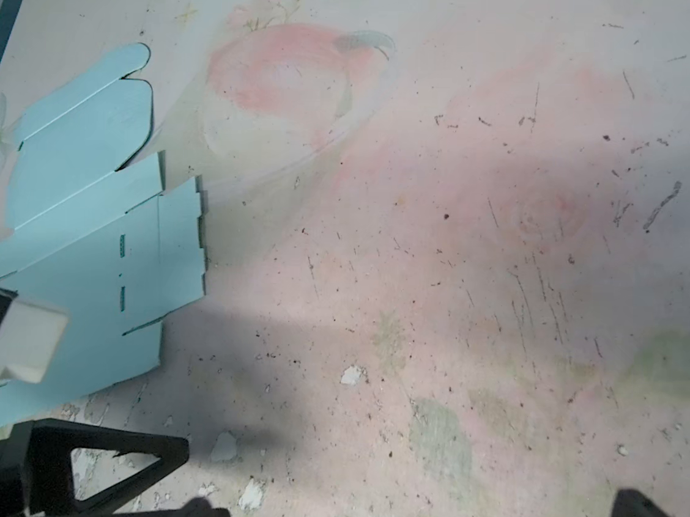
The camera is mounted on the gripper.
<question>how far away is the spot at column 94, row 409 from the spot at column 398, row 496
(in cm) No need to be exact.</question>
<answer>26</answer>
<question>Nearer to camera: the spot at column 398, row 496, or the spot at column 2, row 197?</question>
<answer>spot at column 398, row 496</answer>
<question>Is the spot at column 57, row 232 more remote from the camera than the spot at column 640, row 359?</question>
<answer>Yes.</answer>
